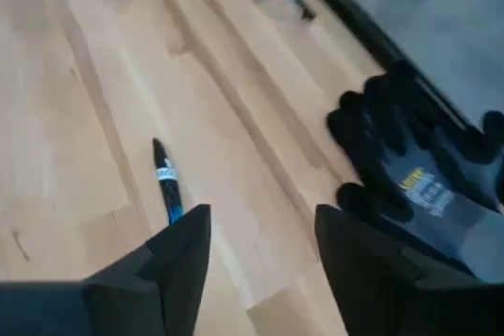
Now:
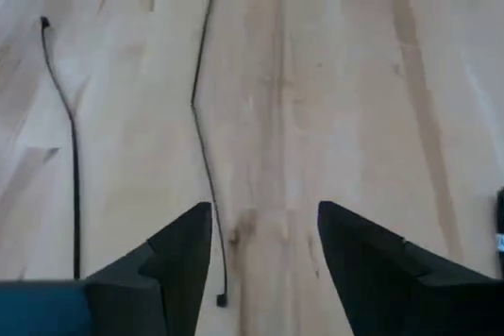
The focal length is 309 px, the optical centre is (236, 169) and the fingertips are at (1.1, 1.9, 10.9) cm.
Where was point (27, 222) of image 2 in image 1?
out of view
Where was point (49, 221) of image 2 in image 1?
out of view
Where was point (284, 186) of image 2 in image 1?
out of view
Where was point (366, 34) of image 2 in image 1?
[40, 47]
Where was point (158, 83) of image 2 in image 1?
out of view
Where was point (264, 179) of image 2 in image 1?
out of view
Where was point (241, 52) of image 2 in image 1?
out of view
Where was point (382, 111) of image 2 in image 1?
[63, 107]
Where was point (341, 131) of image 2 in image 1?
[29, 132]
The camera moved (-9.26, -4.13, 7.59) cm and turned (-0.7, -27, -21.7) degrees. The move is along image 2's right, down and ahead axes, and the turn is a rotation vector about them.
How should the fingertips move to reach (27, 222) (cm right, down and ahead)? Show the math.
Match in image 1: out of view, so can't triangulate
Estimated depth ≈ 20.8 cm
Right of the camera ≈ -14.3 cm
Down from the camera ≈ 3.6 cm
Offset = (right, down, depth) - fingertips = (-14.3, 3.6, 20.8) - (1.1, 1.9, 10.9) = (-15.4, 1.7, 9.9) cm
If I closed now, would that point be between the fingertips? no
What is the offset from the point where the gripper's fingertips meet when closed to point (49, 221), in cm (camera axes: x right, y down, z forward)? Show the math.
Match in image 1: out of view, so can't triangulate
Estimated depth ≈ 20.7 cm
Right of the camera ≈ -12.7 cm
Down from the camera ≈ 3.5 cm
Offset = (right, down, depth) - fingertips = (-12.7, 3.5, 20.7) - (1.1, 1.9, 10.9) = (-13.8, 1.6, 9.8) cm
If I closed now, would that point be between the fingertips? no
